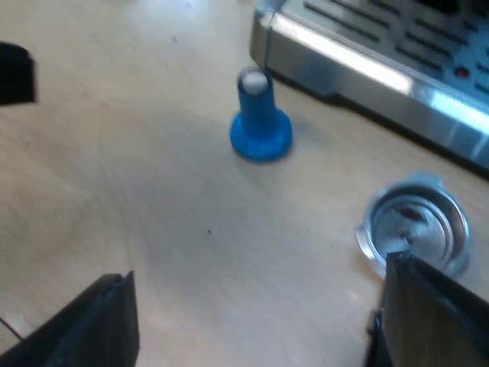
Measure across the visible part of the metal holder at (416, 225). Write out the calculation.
Real size ≈ 6.2 cm
Edge pixels: (359, 226), (469, 227)
Size in the image = √((469 - 359)² + (227 - 226)²) = 110 px
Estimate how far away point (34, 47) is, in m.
0.447
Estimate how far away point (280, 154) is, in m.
0.371
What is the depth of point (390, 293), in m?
0.110
